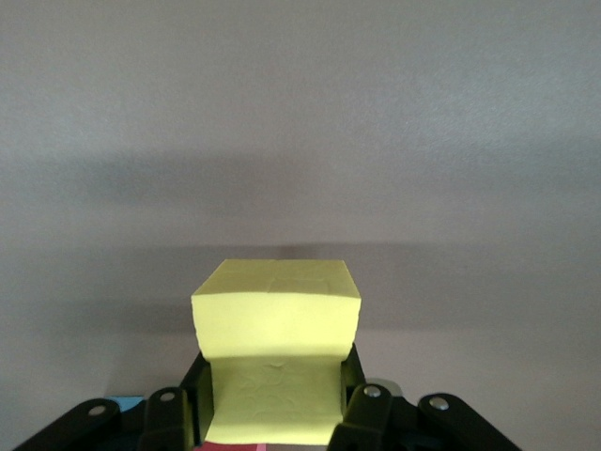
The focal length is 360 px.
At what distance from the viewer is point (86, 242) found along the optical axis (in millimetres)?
241

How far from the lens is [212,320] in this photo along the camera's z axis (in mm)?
131

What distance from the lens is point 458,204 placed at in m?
0.231

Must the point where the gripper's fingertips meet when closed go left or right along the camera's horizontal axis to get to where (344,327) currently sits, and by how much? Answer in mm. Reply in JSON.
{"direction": "right", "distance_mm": 26}

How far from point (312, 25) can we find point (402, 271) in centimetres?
16.2

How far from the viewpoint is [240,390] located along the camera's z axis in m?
0.134

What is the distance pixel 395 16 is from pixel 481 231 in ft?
0.465

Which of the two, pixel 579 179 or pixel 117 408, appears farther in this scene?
pixel 579 179

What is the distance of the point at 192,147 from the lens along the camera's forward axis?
22.7 cm

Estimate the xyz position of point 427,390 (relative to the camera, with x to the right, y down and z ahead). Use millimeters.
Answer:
(90, 118, 260)

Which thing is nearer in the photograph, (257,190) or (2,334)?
(257,190)

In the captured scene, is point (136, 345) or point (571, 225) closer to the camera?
point (571, 225)

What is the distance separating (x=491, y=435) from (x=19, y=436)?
33.8 cm

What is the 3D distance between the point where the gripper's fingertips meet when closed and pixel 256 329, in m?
0.041

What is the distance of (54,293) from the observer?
25.0 centimetres

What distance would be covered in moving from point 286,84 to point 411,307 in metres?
0.166

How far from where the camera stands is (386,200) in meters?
0.232

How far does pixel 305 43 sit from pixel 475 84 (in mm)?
104

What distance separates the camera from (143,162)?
0.753 ft

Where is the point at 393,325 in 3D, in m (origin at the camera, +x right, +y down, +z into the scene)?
(0.063, 0.068, 0.250)

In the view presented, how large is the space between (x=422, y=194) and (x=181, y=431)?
0.623 feet

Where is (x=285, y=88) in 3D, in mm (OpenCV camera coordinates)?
(-10, -83, 219)

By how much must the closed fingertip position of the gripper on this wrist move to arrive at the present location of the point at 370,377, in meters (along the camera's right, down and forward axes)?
(0.059, 0.048, 0.095)

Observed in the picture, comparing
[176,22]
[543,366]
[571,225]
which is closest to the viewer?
[176,22]

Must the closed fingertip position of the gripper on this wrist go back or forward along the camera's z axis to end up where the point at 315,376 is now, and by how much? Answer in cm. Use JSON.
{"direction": "back", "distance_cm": 3.0}

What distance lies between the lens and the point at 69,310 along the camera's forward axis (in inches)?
9.92

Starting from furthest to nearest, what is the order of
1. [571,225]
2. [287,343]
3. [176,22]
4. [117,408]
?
[571,225]
[176,22]
[287,343]
[117,408]
